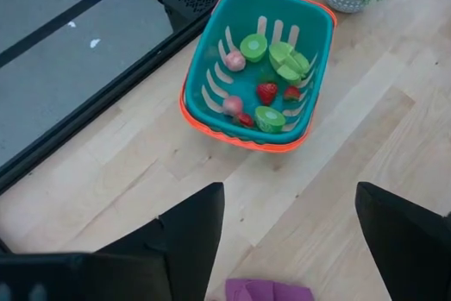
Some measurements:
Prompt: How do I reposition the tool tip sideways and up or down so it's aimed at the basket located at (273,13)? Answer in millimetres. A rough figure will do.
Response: 1 millimeter to the left, 104 millimeters up

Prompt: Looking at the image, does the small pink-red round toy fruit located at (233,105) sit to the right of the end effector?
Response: no

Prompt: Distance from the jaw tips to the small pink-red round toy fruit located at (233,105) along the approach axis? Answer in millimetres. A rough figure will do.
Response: 308 millimeters

